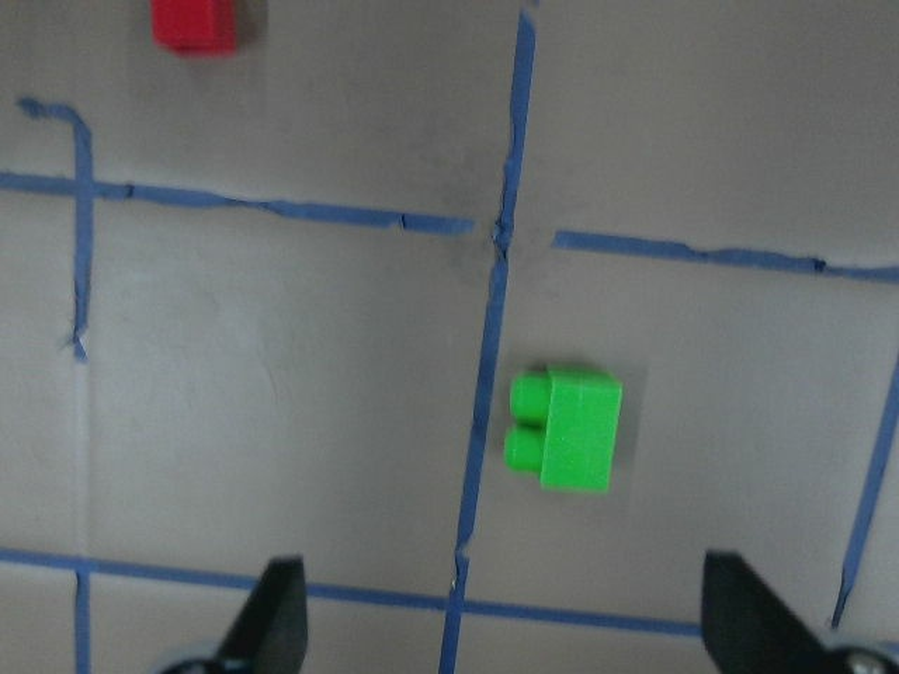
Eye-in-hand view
(1) If the end effector should aim straight at the red block at (188, 27), what in-plane move is needed? Tell me briefly.
Solution: You'd go 0.143 metres left and 0.192 metres up.
(2) Would the red block at (188, 27) remain out ahead of the end effector after it moves 0.4 metres forward? True or false?
Solution: False.
